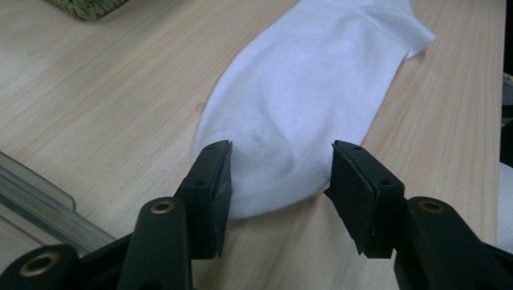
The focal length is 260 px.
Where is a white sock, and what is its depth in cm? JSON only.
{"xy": [297, 99], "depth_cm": 12.2}
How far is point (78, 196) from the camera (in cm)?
9.8
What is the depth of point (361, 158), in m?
0.08
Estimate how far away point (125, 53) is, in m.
0.13
